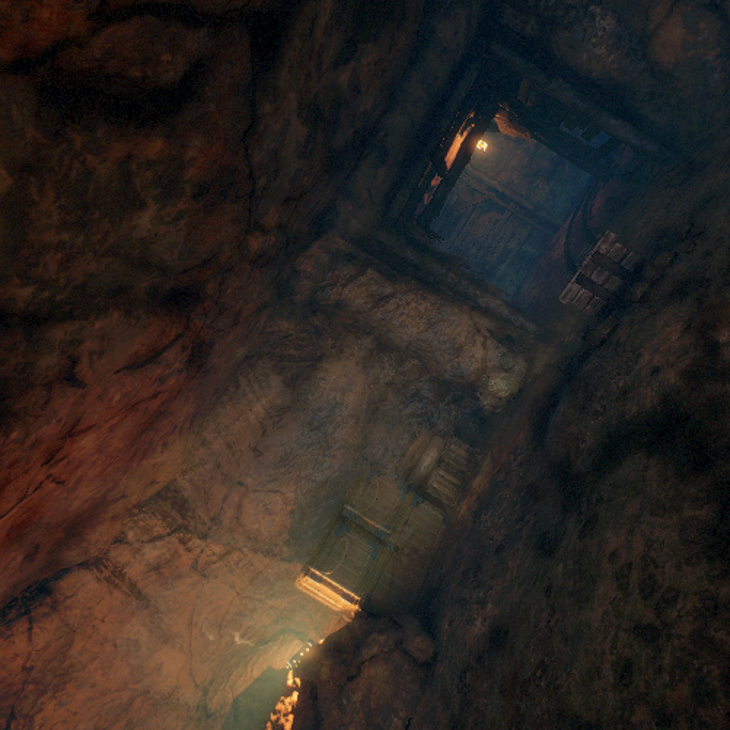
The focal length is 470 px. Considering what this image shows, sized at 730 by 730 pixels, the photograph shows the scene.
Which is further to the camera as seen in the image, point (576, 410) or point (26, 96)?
point (576, 410)

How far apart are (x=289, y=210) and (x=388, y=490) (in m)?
4.93

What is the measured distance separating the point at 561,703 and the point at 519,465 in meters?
3.70

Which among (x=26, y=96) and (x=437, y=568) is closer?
(x=26, y=96)

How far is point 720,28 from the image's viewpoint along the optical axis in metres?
6.60

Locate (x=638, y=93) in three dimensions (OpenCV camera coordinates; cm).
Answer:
(508, -501, 823)

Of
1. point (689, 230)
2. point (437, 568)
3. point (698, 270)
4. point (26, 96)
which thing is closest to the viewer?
point (26, 96)

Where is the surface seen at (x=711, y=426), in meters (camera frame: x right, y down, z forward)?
(2.74, 0.48, 3.46)

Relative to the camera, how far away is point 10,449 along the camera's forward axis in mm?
4490

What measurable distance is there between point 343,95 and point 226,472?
7624mm

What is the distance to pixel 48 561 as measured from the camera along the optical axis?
24.6ft

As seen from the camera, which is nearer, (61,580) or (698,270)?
(698,270)

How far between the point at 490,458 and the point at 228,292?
5.22m

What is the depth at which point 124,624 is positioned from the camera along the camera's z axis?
8682mm

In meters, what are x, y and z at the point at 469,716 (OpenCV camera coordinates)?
(1.00, 3.32, 4.34)

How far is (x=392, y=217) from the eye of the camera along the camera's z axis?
33.8 ft

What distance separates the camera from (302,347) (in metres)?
10.1

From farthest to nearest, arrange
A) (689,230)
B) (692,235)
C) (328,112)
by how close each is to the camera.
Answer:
(328,112)
(689,230)
(692,235)

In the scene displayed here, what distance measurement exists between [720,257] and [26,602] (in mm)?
9984

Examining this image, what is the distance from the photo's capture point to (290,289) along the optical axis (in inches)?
385

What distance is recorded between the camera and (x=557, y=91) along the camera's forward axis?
8.67 meters

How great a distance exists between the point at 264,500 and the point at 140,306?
6.37 m

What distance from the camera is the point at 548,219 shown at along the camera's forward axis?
54.8 ft
